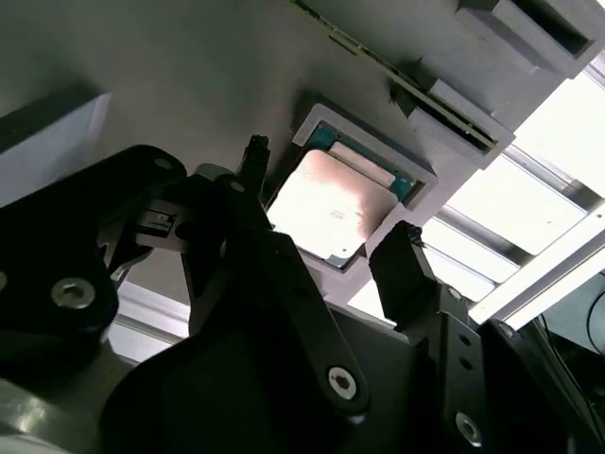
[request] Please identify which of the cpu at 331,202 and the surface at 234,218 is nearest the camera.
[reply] the surface at 234,218
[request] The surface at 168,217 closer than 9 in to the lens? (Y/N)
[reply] Y
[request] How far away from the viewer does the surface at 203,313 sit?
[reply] approximately 3.8 in
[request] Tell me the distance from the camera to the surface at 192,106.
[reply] approximately 5.7 in
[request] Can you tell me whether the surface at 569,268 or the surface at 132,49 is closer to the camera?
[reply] the surface at 132,49
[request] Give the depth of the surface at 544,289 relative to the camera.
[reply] approximately 8.0 in
